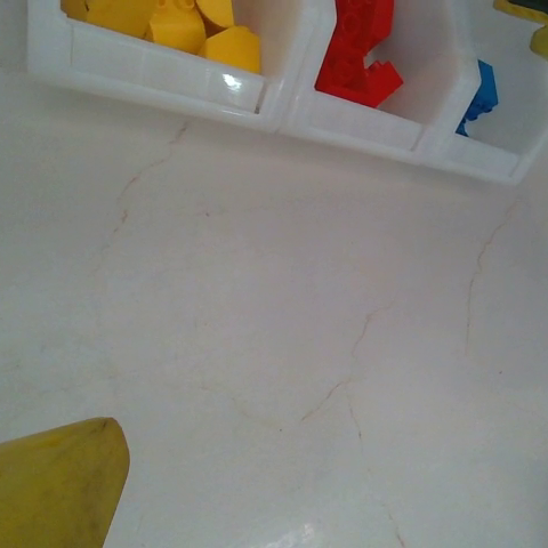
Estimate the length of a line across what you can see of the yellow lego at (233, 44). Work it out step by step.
Real span ≈ 2.8 cm
Opposite edges: (209, 37), (259, 53)
Apparent span = √((259 − 209)² + (53 − 37)²) = 52 px
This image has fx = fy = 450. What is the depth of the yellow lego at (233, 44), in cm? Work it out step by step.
Depth = focal length × real span / apparent span = 450 × 2.8 / 52 = 24.2 cm
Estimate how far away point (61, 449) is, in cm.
7.7
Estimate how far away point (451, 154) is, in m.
0.34
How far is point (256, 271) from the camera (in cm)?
26.5
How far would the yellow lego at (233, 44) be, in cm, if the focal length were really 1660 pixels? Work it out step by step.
Depth = focal length × real span / apparent span = 1660 × 2.8 / 52 = 89.4 cm
